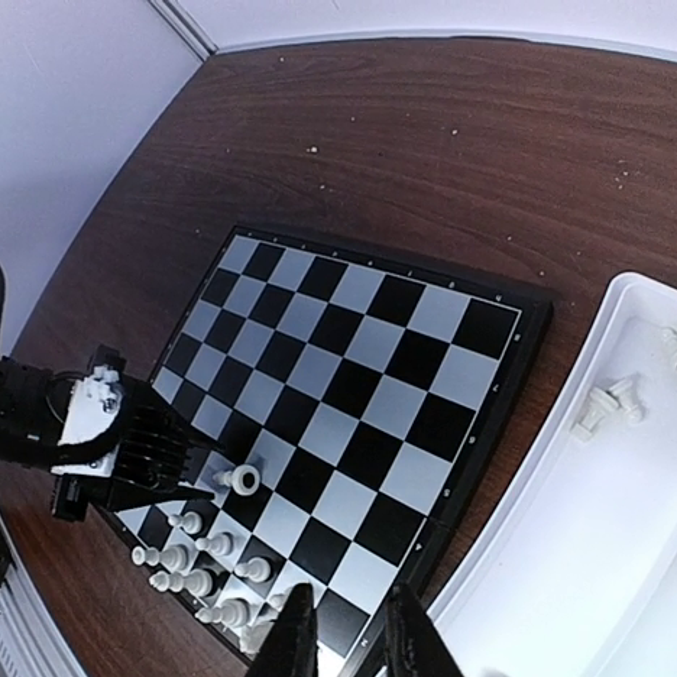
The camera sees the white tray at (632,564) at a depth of 20.2 centimeters.
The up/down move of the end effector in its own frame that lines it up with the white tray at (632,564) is 9.7 centimeters down.
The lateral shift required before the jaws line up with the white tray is 14.5 centimeters to the right.
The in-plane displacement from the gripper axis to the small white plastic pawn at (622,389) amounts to 14.3 centimeters to the right and 2.6 centimeters down.
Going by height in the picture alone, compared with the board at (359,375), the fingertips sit lower.
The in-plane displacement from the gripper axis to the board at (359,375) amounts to 0.8 centimeters to the right and 5.3 centimeters down.
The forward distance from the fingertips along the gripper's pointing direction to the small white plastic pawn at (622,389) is 13.6 centimeters.
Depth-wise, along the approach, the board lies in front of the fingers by 20.8 centimeters.
